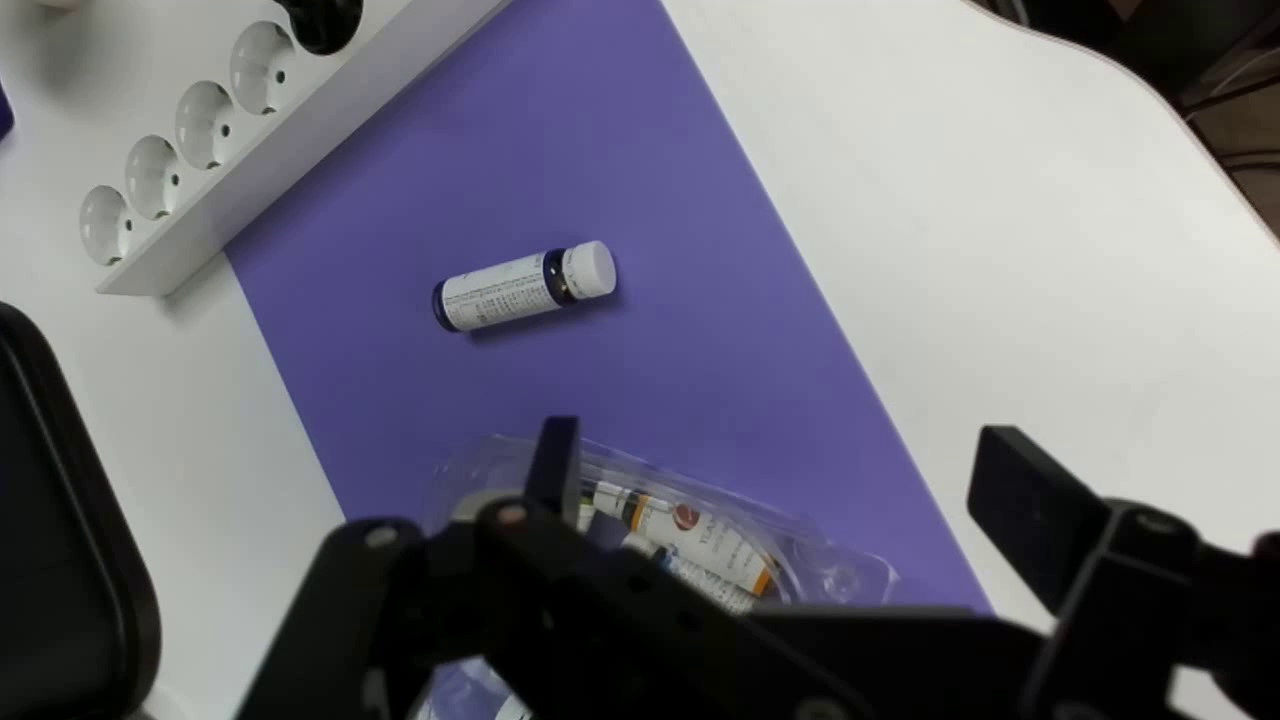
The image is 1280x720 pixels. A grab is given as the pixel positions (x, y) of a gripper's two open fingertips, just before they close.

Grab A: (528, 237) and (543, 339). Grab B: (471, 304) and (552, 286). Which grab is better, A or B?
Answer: A

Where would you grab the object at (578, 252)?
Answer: [[523, 238], [544, 340]]

